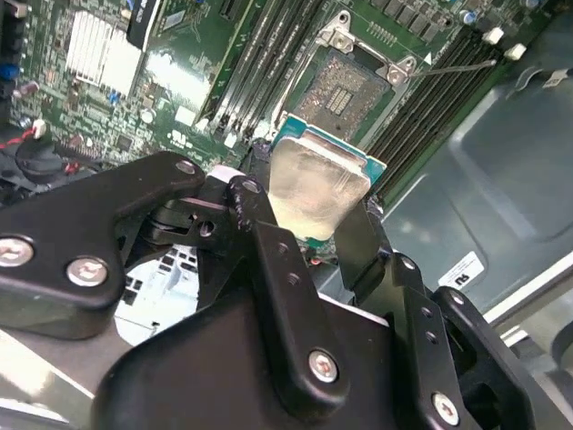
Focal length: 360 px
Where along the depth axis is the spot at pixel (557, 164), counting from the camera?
About 19.2 centimetres
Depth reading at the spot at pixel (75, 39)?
About 23.4 centimetres
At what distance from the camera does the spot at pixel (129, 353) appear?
About 5.8 centimetres
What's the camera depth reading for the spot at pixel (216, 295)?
About 9.5 centimetres
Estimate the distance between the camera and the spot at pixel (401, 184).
About 30.5 centimetres
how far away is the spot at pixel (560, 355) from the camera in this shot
About 30.8 centimetres
